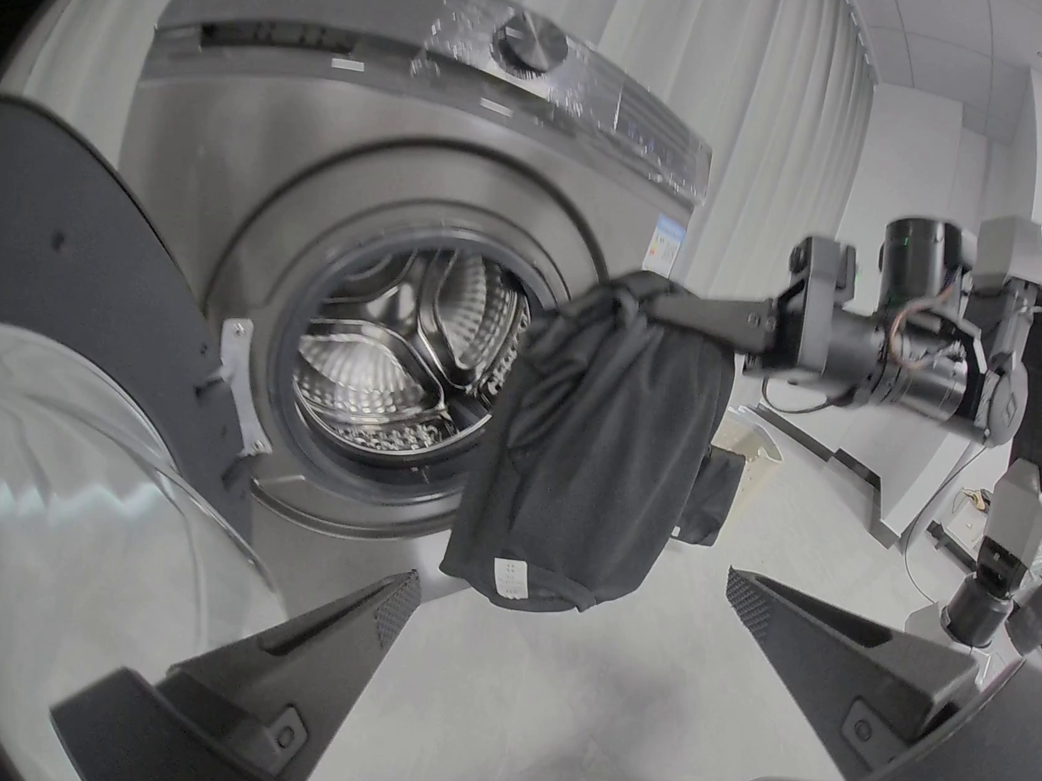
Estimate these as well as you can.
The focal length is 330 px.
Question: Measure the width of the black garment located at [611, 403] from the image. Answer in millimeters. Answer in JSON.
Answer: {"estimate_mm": 141}

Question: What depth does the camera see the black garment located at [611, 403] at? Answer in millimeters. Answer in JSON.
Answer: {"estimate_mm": 180}

